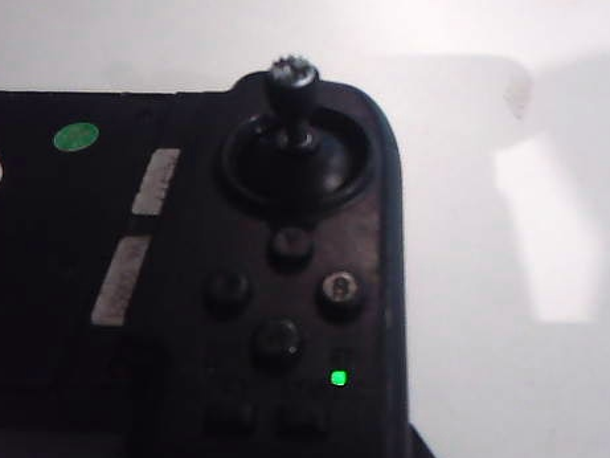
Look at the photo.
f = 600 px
Tell me which of the surface at (118, 375) and the surface at (200, 58) sits nearer to the lens. Answer in JSON. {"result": "surface at (118, 375)"}
Tell me which of the surface at (565, 101) and the surface at (144, 264) sits nearer to the lens. Answer in JSON. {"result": "surface at (144, 264)"}
Tell me which of the surface at (479, 65) and the surface at (368, 278) sits nearer to the lens. Answer in JSON. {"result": "surface at (368, 278)"}
What distance is the surface at (218, 327) from the camera at (inches)? Answer in JSON. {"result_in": 3.7}
Distance between the surface at (565, 101) and the surface at (200, 58) please
I need it in inches. Answer in JSON. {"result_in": 4.4}
Tell me the distance between the surface at (144, 264) and the surface at (118, 375). I need it in inches. Answer in JSON. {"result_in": 0.7}
